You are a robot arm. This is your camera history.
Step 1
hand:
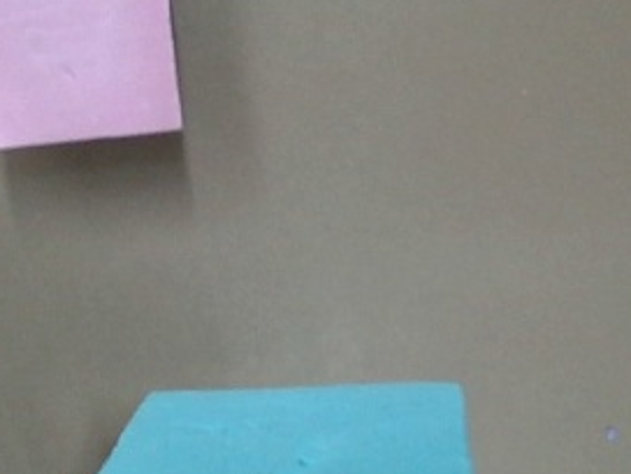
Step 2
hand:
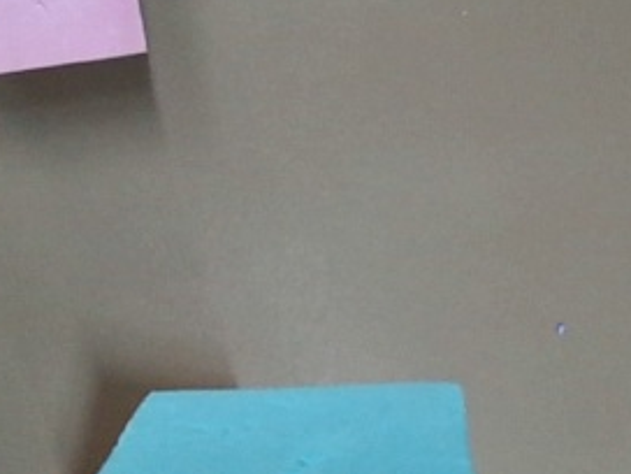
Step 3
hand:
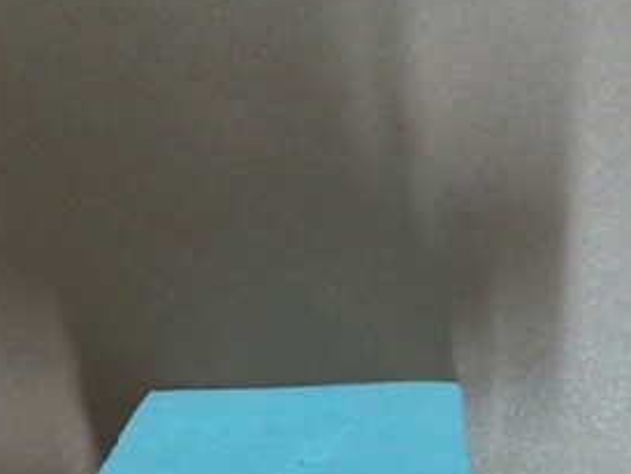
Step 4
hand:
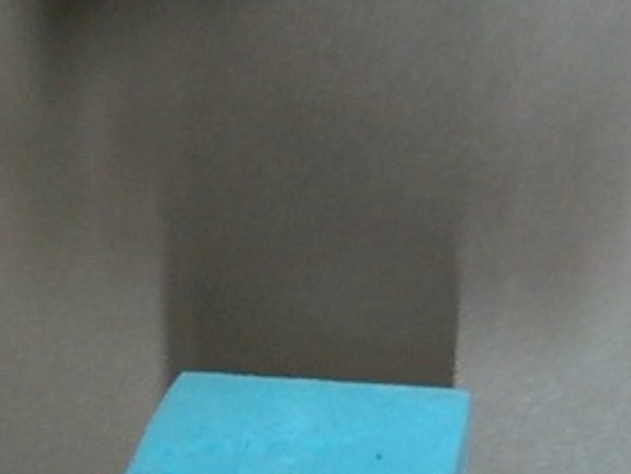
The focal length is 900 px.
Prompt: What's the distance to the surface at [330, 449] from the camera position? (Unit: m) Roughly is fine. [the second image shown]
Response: It's about 0.14 m away.

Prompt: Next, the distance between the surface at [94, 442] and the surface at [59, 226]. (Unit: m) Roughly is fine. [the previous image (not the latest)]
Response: Somewhere around 0.04 m.

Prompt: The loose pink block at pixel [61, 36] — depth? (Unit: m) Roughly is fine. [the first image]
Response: 0.26 m or so.

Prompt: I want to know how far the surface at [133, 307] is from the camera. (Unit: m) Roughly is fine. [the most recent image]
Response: The surface at [133, 307] sits about 0.21 m away.

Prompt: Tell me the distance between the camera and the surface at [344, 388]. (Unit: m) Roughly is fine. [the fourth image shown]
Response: It's about 0.18 m away.

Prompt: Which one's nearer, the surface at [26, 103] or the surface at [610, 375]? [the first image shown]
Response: Going with the surface at [26, 103].

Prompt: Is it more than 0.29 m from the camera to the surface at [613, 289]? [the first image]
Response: Yes

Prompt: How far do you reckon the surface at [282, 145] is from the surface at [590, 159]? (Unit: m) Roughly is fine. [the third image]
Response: ~0.06 m

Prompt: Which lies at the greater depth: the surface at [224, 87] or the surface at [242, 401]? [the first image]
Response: The more distant is the surface at [224, 87].

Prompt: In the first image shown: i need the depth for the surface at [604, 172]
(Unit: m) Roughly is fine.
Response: 0.36 m.

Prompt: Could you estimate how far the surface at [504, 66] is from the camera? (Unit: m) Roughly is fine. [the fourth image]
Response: Maybe 0.19 m.

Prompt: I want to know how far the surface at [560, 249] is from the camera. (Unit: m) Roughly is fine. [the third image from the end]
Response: Somewhere near 0.40 m.

